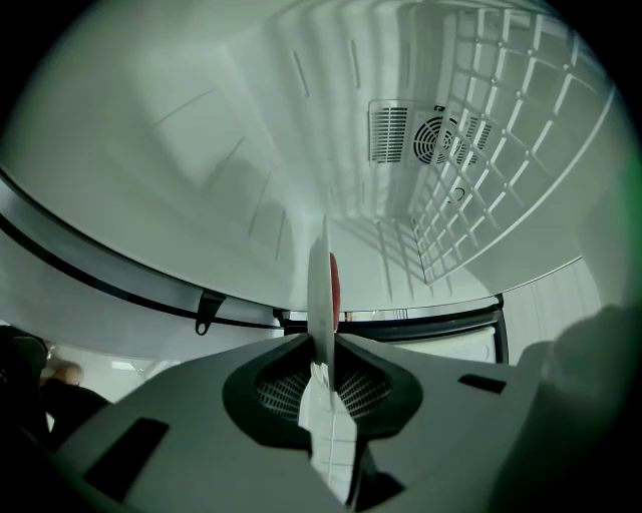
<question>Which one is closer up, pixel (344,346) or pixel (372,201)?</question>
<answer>pixel (344,346)</answer>
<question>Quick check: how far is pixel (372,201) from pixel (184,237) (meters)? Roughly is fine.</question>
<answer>0.31 meters</answer>
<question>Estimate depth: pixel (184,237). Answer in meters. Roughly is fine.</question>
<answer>0.09 meters</answer>
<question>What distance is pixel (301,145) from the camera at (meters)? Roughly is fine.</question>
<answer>0.19 meters</answer>
